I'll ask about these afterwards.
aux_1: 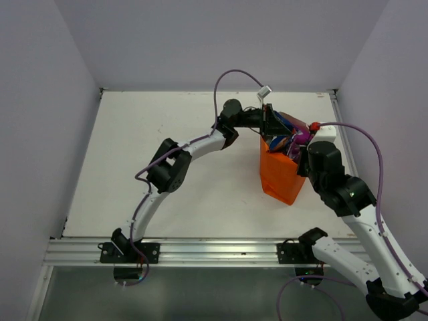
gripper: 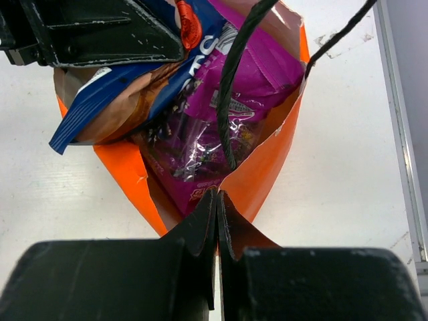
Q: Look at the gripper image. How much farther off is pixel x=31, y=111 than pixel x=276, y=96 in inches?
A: 9.7
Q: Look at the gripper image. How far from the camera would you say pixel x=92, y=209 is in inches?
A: 15.4
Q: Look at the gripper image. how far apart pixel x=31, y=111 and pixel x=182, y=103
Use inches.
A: 14.4
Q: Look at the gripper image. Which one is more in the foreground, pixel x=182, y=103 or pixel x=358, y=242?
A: pixel x=182, y=103
